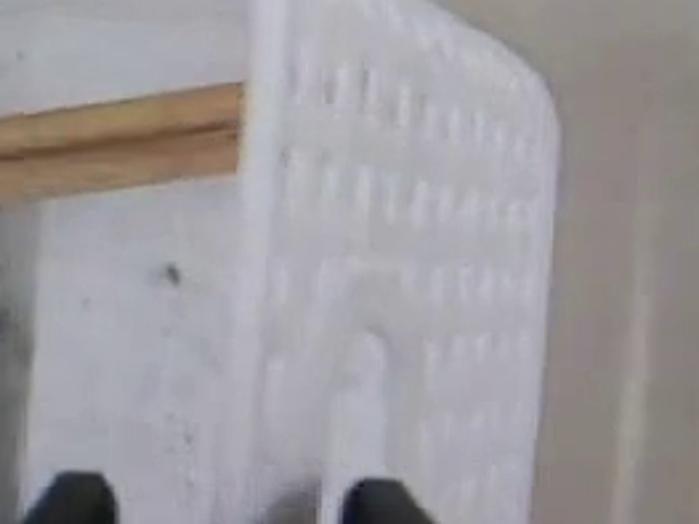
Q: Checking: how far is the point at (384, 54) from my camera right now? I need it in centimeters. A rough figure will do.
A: 12
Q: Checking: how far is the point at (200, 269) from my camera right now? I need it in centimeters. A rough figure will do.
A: 21
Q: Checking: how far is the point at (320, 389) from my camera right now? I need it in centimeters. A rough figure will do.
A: 12
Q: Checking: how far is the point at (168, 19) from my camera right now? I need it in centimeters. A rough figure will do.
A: 20
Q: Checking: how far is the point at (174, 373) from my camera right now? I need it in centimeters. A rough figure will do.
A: 21
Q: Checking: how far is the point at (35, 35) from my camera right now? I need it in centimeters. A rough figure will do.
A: 22
